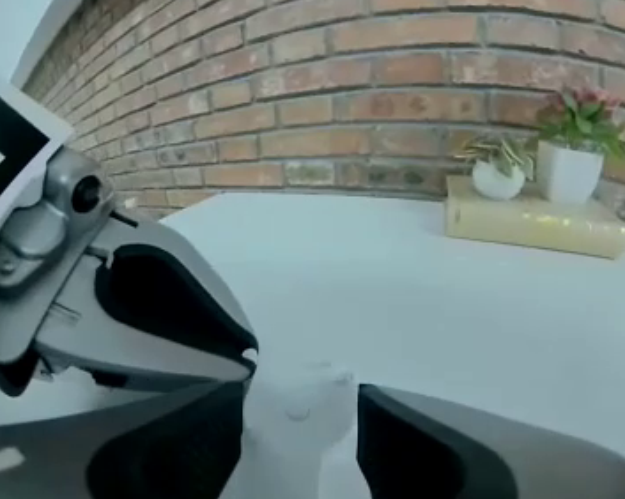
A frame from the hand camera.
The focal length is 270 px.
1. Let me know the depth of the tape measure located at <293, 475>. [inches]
4.2 inches
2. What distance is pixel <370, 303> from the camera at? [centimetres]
21.7 centimetres
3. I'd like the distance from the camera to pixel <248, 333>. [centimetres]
14.4 centimetres
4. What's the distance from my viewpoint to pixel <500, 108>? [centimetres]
33.1 centimetres
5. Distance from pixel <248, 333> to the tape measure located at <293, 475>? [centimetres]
7.8 centimetres
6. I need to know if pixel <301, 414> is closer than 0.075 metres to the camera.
no
